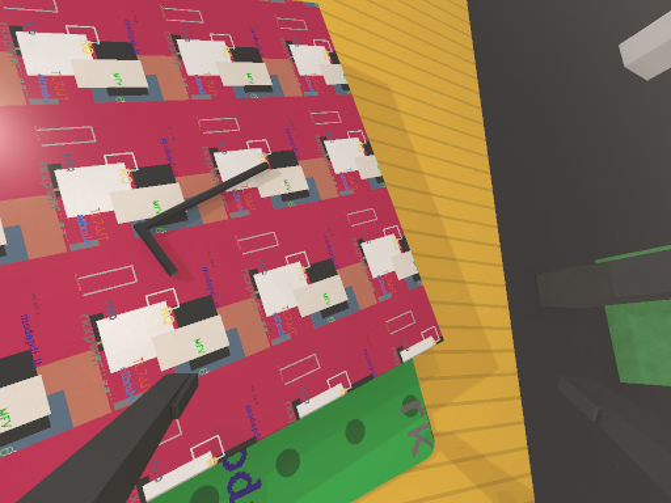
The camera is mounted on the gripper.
How far is the box located at (248, 258) from the tool's pointing line, up or down, in the wrist camera image? No need to be exact.
Answer:
About 0.02 metres up.
For alignment with the hex key located at (184, 207), would you move the gripper left or right?
Answer:
The answer is left.
Depth to the box located at (248, 258), please. No need to be exact.
Answer:
Close to 0.15 metres.
How far must the jaws travel forward to reach the level of the hex key located at (184, 207)? No need to be exact.
Answer:
Looks like 0.05 metres.
sideways move needed to align with the box located at (248, 258)? No need to be exact.
Answer:
Just about 0.05 metres to the left.
Would a move to the left bring the gripper in line with the spot at pixel (4, 132)? (Y/N)
Answer:
Y.
